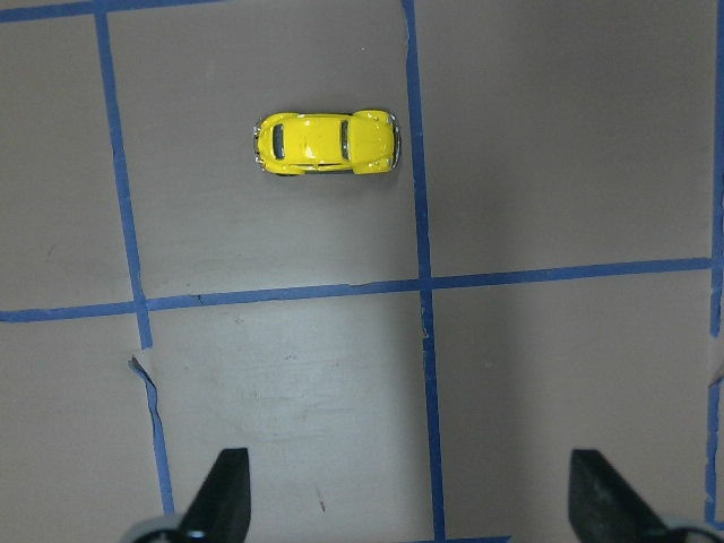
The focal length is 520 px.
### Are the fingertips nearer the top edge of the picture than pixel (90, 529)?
yes

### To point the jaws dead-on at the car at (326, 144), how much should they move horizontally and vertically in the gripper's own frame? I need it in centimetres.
4.3 centimetres left; 12.7 centimetres up

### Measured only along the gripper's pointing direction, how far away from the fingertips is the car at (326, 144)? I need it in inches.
about 9.7 inches

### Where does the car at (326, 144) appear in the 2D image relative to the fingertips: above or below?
above

